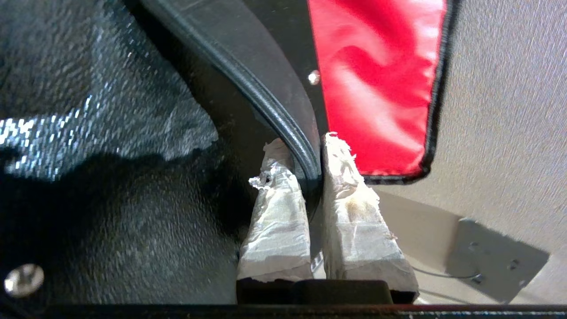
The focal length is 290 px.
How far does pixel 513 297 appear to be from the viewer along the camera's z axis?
1.266 feet

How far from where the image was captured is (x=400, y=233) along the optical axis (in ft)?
1.491
